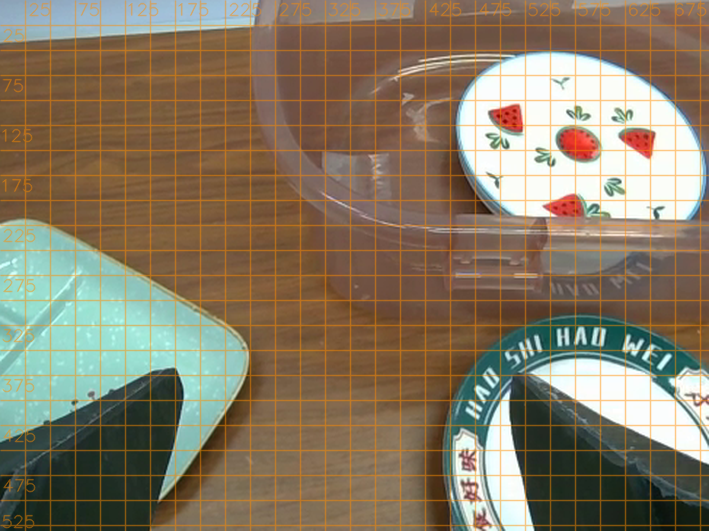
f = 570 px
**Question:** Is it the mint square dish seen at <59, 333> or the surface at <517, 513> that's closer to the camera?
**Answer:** the surface at <517, 513>

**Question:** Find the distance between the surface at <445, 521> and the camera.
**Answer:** around 341 millimeters

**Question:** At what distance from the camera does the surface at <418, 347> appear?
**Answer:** around 397 millimeters

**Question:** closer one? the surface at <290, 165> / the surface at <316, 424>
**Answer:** the surface at <290, 165>

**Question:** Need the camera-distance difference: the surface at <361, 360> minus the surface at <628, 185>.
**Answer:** around -60 millimeters

